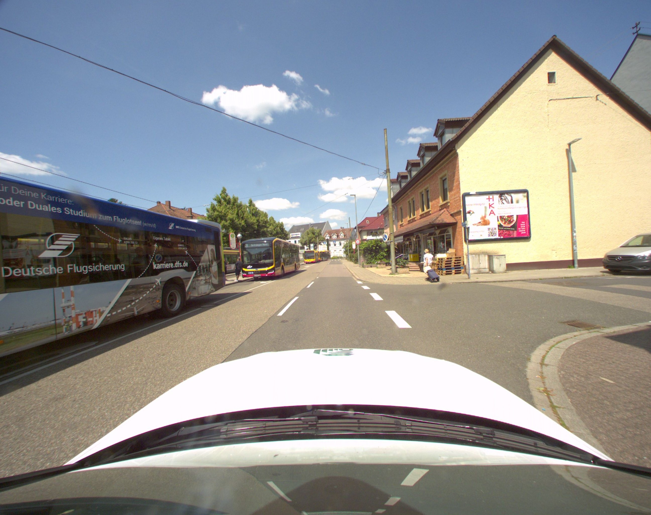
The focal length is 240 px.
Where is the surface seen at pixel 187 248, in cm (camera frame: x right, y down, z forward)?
(-457, -23, 781)

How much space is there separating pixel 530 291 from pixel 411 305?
4490 millimetres

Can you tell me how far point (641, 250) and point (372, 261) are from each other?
19.7 metres

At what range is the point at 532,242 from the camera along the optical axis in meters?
14.1

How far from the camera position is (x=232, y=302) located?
8629mm

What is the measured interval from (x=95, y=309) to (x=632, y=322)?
10.4m

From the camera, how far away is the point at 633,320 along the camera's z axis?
16.6ft

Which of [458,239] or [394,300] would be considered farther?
[458,239]

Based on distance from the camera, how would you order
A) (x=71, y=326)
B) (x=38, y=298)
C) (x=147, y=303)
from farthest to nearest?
(x=147, y=303) > (x=71, y=326) > (x=38, y=298)

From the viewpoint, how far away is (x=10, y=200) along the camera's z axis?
360 centimetres

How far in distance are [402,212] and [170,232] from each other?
905 inches

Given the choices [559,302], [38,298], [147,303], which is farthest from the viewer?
[559,302]

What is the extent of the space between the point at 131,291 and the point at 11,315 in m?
2.03

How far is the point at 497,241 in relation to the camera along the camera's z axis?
46.2 feet

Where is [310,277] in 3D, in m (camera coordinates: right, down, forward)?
(-1.48, 1.65, 18.61)

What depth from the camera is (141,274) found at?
6100mm

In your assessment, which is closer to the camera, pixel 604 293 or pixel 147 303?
pixel 147 303

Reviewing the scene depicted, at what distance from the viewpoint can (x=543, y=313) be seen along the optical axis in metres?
5.71

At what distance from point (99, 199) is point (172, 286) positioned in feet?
9.19

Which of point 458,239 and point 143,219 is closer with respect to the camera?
point 143,219

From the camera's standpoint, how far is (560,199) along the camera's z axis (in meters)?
14.1

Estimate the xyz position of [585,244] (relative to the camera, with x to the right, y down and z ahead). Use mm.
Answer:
(14772, -680, 14111)

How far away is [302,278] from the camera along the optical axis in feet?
59.7
